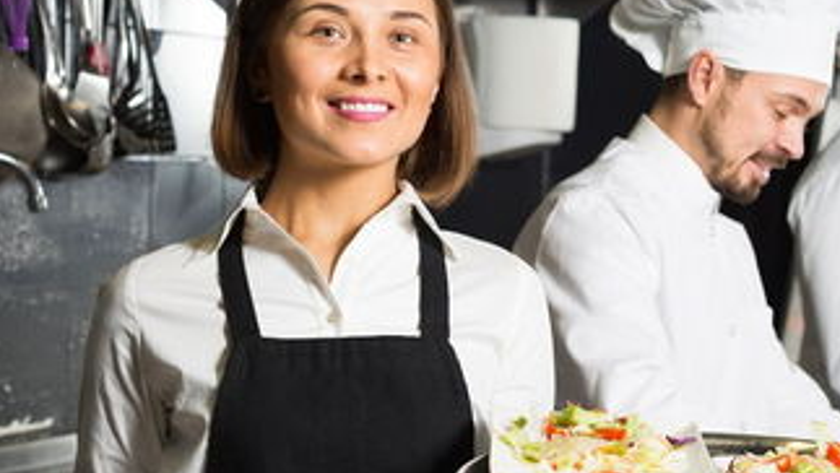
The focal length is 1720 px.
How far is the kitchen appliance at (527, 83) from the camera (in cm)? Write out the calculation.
Endpoints: (485, 11), (485, 157)
Physical size ≈ 25.2 cm
Size in pixels = 157 - 11 = 146 px
Depth = focal length * physical size / size in pixels = 1720 * 25.2 / 146 = 296.9 cm
